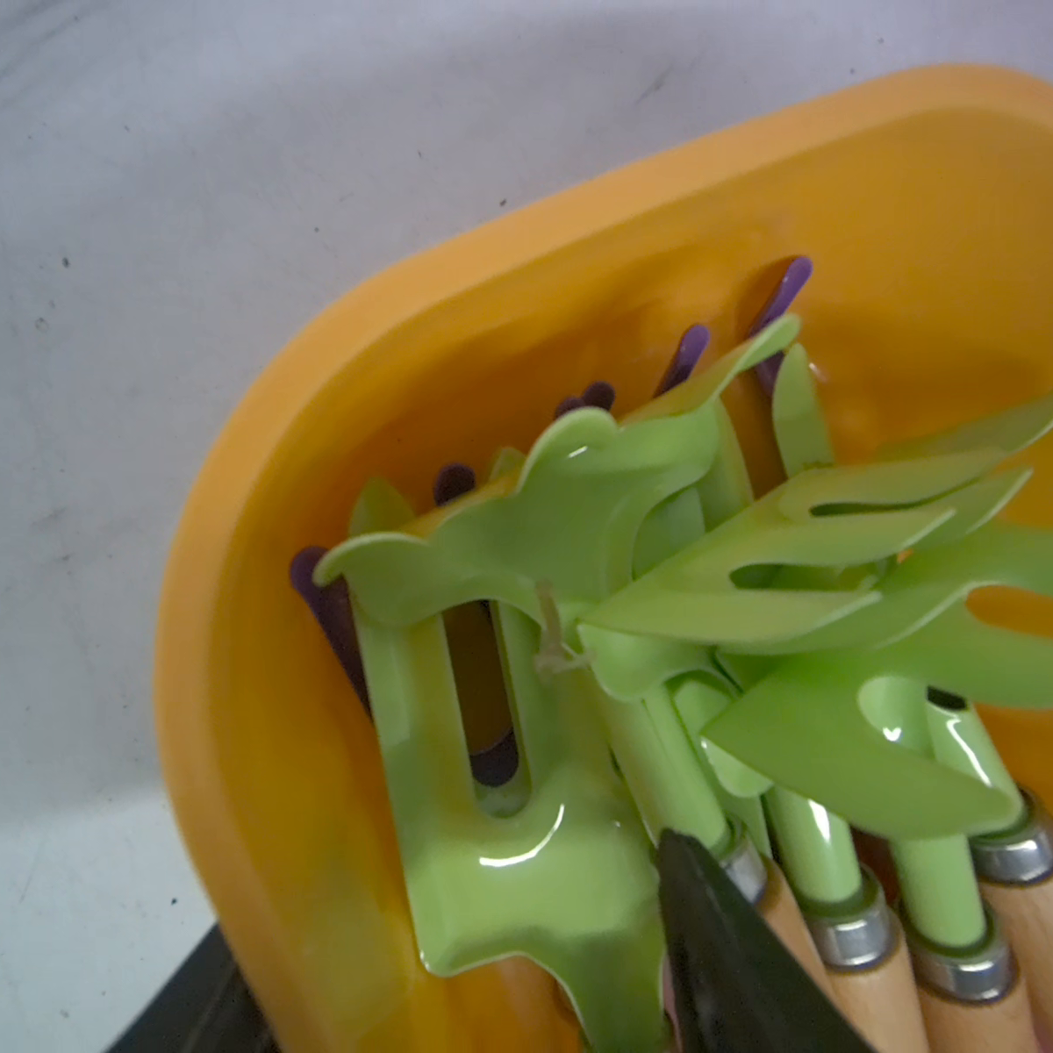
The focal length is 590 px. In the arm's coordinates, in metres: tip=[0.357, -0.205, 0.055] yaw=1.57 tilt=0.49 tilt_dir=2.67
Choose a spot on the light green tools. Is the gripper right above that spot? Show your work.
Light green tools: pixel (605, 546)
Spot straight below the gripper: (459, 843)
Gap right in the picture ≈ 0.023 m
Gap up in the picture ≈ 0.047 m
Picture right, in the arm's axes = (cos(yaw), sin(yaw)) = (cos(1.57), sin(1.57)) = (0.001, 1.000)
Picture up, in the arm's axes = (-sin(yaw), cos(yaw)) = (-1.000, 0.001)
Move = gap right * picture right + gap up * picture up = 0.023 * (0.001, 1.000) + 0.047 * (-1.000, 0.001) = (-0.047, 0.023) m
Goal = tip + move = (0.357, -0.205) + (-0.047, 0.023) = (0.310, -0.182) m
Length of the move = sqrt((-0.047)^2 + 0.023^2) = 0.052 m
Lined up (within 0.02 m)? 0.052 >= 0.02, so no
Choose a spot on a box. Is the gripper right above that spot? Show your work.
Box: pixel (925, 229)
Spot straight below the gripper: (459, 843)
Gap right in the picture ≈ 0.072 m
Gap up in the picture ≈ 0.094 m
Picture right, in the arm's axes = (cos(yaw), sin(yaw)) = (cos(1.57), sin(1.57)) = (0.001, 1.000)
Picture up, in the arm's axes = (-sin(yaw), cos(yaw)) = (-1.000, 0.001)
Move = gap right * picture right + gap up * picture up = 0.072 * (0.001, 1.000) + 0.094 * (-1.000, 0.001) = (-0.094, 0.072) m
Goal = tip + move = (0.357, -0.205) + (-0.094, 0.072) = (0.263, -0.133) m
Length of the move = sqrt((-0.094)^2 + 0.072^2) = 0.118 m
Lined up (within 0.02 m)? 0.118 >= 0.02, so no
